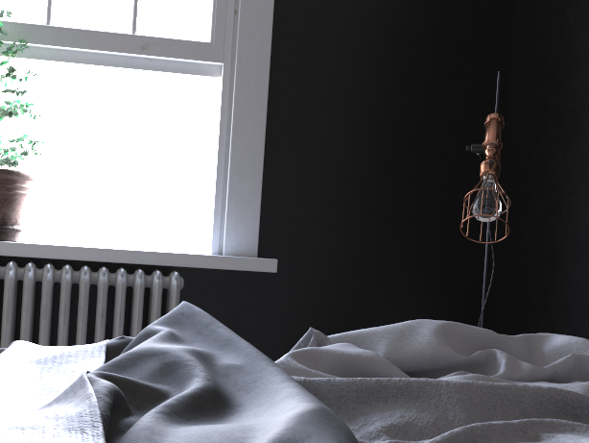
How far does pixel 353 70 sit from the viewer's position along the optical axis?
15.4ft

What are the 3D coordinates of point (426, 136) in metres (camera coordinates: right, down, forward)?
(0.72, -0.46, 4.79)

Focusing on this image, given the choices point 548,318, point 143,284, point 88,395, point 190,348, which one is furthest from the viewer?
point 548,318

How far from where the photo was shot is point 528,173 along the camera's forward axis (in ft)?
15.1

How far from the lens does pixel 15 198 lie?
4.00m

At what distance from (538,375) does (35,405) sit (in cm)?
98

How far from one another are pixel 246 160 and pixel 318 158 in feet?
1.47

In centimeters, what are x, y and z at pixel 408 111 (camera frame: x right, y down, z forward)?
(62, -60, 477)

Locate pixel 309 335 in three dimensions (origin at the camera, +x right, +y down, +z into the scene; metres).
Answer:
(0.03, 0.26, 1.90)

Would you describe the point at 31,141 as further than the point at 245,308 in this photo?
No

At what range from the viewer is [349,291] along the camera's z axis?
4.67m

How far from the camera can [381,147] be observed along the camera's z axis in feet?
15.5

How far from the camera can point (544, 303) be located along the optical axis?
14.2 feet

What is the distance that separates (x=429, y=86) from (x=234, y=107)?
3.71 ft

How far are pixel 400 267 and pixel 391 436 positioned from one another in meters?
3.44

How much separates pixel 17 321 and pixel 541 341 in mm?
3038

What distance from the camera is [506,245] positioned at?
15.7 feet

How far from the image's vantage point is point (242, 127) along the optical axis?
4406 millimetres

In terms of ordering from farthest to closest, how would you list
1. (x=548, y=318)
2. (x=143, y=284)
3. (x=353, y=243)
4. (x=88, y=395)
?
(x=353, y=243)
(x=548, y=318)
(x=143, y=284)
(x=88, y=395)

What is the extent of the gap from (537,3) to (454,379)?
355cm

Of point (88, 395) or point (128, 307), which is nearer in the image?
point (88, 395)

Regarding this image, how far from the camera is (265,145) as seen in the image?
15.0 feet

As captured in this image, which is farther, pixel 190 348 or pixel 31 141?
pixel 31 141
